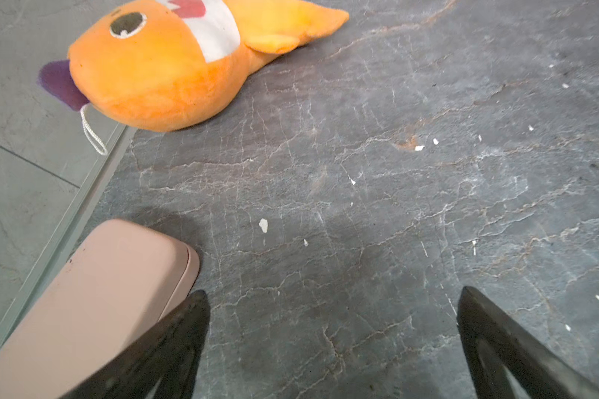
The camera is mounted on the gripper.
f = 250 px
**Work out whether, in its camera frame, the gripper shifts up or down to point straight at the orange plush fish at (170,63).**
Up.

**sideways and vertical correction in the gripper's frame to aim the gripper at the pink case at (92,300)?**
Left by 135 mm, down by 38 mm.

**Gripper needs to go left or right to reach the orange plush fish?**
Left.

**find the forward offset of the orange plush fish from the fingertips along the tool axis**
Approximately 124 mm.

